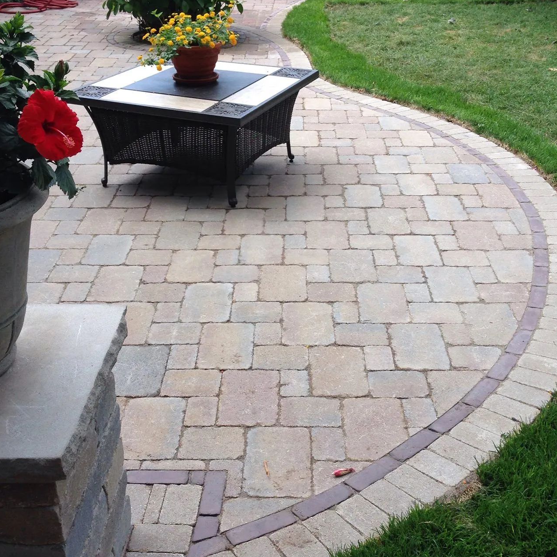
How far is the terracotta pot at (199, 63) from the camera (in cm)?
480.5
